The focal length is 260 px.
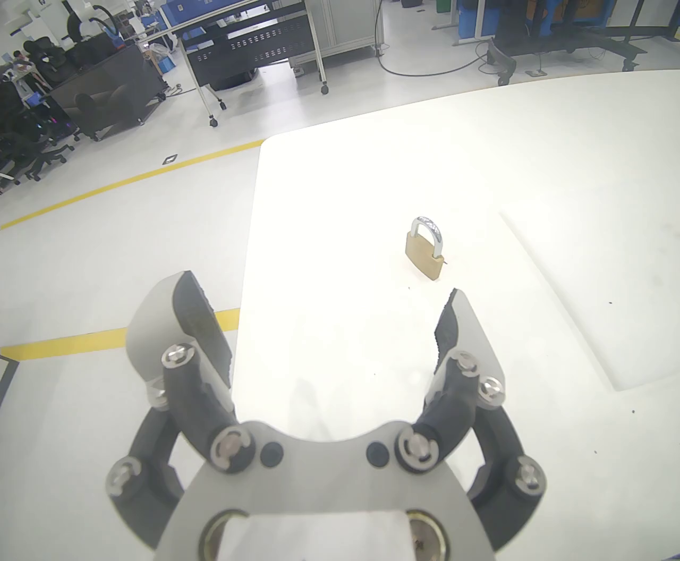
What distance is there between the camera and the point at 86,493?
0.84m

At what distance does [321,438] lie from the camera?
20.3 centimetres

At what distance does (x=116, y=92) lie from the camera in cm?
262.7

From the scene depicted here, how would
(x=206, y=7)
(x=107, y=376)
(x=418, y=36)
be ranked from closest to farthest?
(x=107, y=376)
(x=206, y=7)
(x=418, y=36)

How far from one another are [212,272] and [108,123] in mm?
3169

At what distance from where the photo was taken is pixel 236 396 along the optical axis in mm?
235

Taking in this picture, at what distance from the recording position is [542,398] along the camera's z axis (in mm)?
185

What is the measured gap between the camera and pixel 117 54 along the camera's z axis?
253.3 cm

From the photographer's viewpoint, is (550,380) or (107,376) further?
(107,376)

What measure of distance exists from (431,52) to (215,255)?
2682 millimetres

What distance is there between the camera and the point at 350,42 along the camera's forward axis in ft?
7.41

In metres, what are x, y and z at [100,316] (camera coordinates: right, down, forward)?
(-1.241, 0.199, 1.314)

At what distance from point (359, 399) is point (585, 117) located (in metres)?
0.51

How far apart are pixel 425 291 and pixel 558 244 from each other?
0.477 feet

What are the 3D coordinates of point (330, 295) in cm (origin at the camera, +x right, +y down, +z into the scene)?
(0.1, 1.6, 27.1)

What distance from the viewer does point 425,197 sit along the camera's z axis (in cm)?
31.7

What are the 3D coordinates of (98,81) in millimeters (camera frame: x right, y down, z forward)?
(-2564, -2205, 2532)

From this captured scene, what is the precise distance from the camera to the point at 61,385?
1130 millimetres

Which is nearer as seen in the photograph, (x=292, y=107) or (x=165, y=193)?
(x=165, y=193)

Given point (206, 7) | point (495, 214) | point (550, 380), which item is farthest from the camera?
point (206, 7)

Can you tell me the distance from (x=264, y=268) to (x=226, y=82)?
11.486ft

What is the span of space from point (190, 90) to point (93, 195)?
2074 mm

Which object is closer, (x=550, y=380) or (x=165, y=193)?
(x=550, y=380)
